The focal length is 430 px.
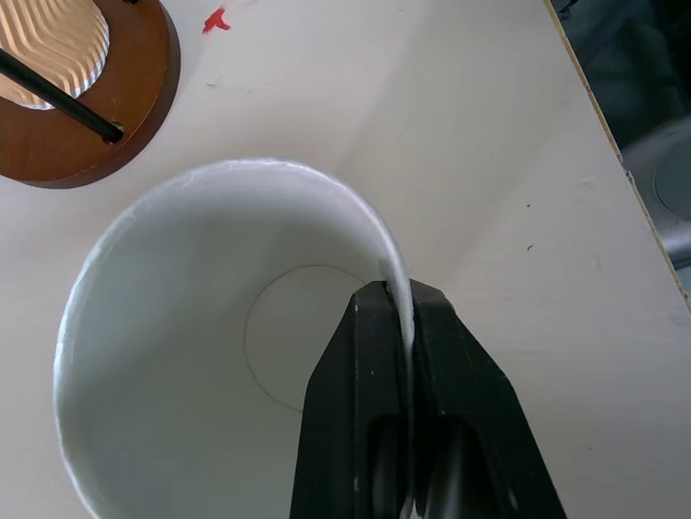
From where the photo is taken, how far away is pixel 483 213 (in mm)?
159

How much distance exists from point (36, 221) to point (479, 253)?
191mm

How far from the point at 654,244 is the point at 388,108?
0.110 m

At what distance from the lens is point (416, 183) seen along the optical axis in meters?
0.164

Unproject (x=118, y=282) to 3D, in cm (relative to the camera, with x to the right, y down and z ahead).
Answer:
(-4.2, 0.4, 7.8)

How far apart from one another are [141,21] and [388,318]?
7.22 inches

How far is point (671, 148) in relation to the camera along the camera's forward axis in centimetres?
28.3

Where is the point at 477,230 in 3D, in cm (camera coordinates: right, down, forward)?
(4.9, -1.2, 15.8)

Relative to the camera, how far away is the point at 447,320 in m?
0.070

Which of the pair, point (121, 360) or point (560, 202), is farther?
point (560, 202)

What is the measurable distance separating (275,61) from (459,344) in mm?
158

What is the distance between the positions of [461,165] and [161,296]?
0.388ft

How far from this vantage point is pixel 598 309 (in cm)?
14.8

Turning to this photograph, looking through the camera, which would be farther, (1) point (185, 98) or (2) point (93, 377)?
(1) point (185, 98)

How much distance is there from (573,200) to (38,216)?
0.223 meters

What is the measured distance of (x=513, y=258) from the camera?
0.508 ft

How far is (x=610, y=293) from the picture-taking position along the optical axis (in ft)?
0.487

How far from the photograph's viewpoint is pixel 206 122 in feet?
0.597

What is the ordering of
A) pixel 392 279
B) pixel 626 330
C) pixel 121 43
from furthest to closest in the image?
pixel 121 43 > pixel 626 330 > pixel 392 279

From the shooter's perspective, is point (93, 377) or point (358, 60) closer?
point (93, 377)

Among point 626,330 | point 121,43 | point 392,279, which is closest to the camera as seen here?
point 392,279

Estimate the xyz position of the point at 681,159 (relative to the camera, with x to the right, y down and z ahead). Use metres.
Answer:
(0.220, -0.068, 0.276)

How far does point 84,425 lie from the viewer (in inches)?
3.01
